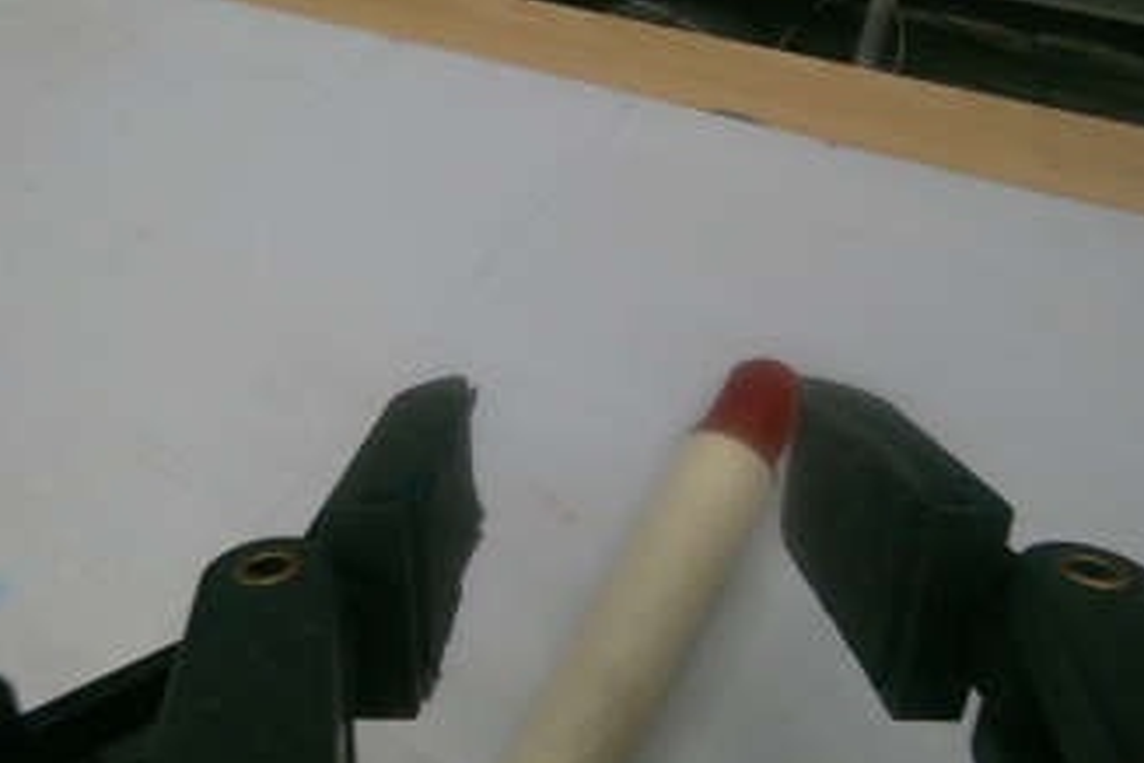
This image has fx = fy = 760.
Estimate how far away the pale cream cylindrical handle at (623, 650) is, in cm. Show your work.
Real size ≈ 1.9 cm
Endpoints: (581, 626), (669, 677)
Size in pixels = √((669 - 581)² + (677 - 626)²) = 102 px
Depth = focal length · real size / size in pixels = 760 · 1.9 / 102 = 14.2 cm
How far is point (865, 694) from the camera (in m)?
0.158
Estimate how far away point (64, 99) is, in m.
0.322
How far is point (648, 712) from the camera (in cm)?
14.4
